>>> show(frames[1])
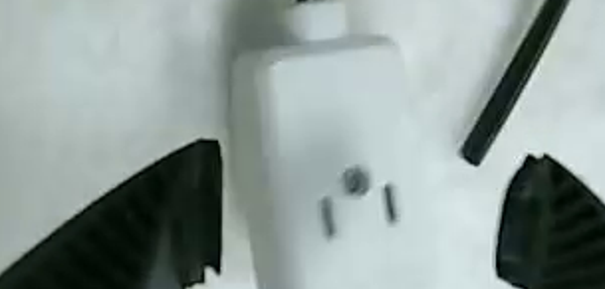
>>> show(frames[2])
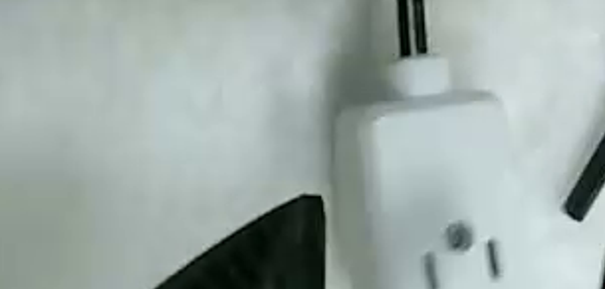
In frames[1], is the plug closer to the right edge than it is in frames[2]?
no
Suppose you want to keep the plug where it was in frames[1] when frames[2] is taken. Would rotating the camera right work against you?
no
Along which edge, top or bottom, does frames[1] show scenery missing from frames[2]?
bottom
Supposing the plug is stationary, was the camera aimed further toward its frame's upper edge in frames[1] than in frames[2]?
no
